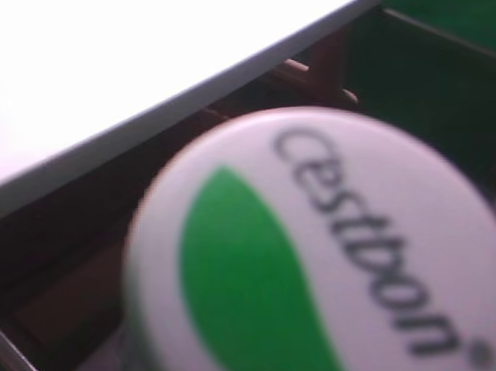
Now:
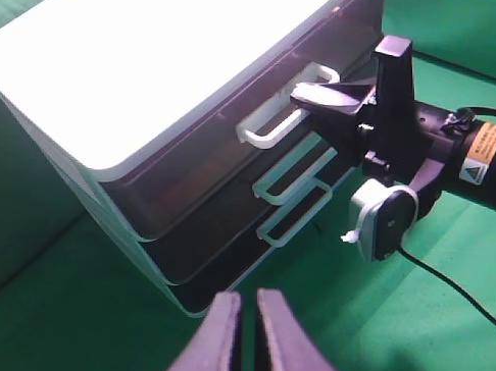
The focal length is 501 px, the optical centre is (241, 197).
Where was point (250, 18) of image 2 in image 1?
[195, 30]
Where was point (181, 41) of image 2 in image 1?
[79, 45]
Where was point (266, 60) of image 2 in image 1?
[222, 85]
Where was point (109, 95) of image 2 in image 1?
out of view
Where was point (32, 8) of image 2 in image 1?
out of view
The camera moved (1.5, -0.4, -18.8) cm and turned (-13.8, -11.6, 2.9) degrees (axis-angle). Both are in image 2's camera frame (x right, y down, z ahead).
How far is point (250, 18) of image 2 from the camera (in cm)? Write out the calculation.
Same point in image 1: (195, 30)
Lens distortion: small
With the camera's turn undone = (195, 30) rotated by (13.8, 11.6, -2.9) degrees = (285, -119)
Shift in y = -119 - 18 = -137 px
Pixels from centre = -119 - 197 = -316 px
Depth = (focal length * move down - pixels from centre * move ahead) / shift = (501 * (-0.4) - (-316) * (-18.8)) / (-137) = (-200.4 - 5940.8) / (-137) = -6141.2 / (-137) = 44.8 cm
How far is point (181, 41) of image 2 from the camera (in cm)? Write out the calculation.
Same point in image 1: (79, 45)
Lens distortion: small
With the camera's turn undone = (79, 45) rotated by (13.8, 11.6, -2.9) degrees = (164, -82)
Shift in y = -82 - 41 = -123 px
Pixels from centre = -82 - 197 = -279 px
Depth = (focal length * move down - pixels from centre * move ahead) / shift = (501 * (-0.4) - (-279) * (-18.8)) / (-123) = (-200.4 - 5245.2) / (-123) = -5445.6 / (-123) = 44.3 cm
